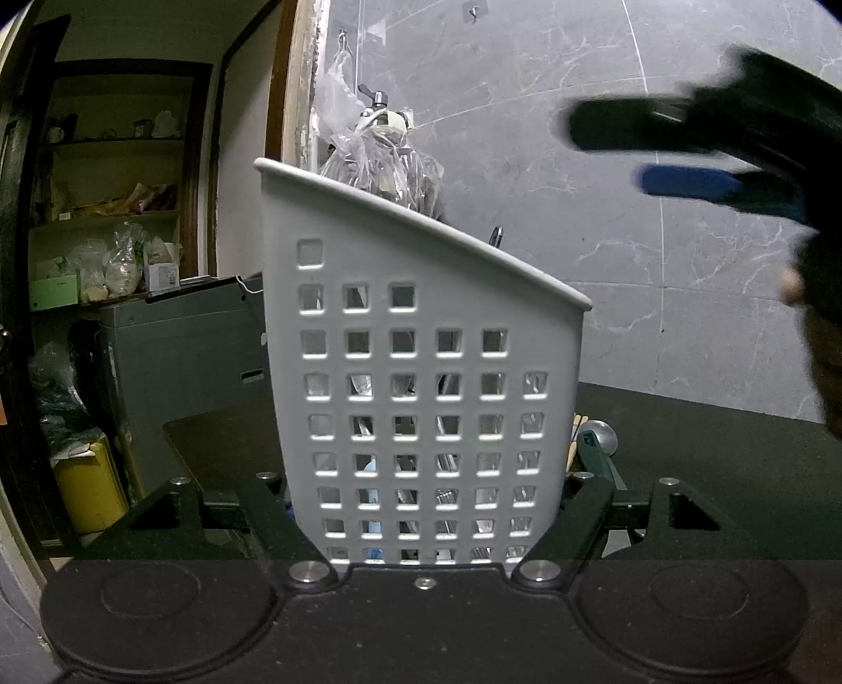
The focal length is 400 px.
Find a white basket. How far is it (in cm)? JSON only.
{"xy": [381, 298], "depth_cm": 8.6}
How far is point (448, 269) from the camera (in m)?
0.08
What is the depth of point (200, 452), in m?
0.31
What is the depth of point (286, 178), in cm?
8.0
